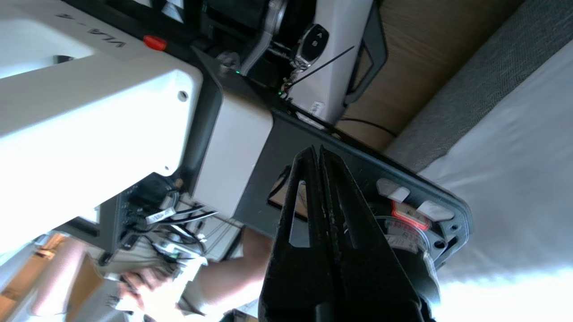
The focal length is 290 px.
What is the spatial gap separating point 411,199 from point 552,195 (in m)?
0.17

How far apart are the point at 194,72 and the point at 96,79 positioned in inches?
3.60

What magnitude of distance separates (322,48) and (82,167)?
1.425 feet

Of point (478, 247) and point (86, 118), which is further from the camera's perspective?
point (478, 247)

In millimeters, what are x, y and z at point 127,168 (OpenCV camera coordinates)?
(-144, 5, 259)

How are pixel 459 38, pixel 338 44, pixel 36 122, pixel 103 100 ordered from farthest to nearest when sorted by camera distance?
pixel 459 38
pixel 338 44
pixel 103 100
pixel 36 122

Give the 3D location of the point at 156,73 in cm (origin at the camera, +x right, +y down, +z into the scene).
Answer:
(-10.9, -7.5, 24.0)

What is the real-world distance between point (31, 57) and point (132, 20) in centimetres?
10.5

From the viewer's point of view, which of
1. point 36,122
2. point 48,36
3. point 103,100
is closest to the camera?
point 36,122

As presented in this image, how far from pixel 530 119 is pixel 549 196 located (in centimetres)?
10.7

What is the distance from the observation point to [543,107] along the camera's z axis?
0.35m

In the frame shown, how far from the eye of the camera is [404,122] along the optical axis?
0.84 meters

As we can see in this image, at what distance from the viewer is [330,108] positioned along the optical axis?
65.0 centimetres

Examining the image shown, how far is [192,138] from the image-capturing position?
1.009ft

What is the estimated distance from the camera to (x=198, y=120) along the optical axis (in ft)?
0.97

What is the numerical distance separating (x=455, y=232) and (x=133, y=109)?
1.041 feet

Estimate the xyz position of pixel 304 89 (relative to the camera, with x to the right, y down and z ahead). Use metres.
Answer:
(0.037, -0.157, 0.617)

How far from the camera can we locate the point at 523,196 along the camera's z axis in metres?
0.34

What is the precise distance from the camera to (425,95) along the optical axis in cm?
75.5

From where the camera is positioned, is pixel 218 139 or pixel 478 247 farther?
pixel 478 247

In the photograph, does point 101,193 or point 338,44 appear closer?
point 101,193

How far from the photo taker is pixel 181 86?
0.883 feet

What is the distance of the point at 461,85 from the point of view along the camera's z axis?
1.873 ft
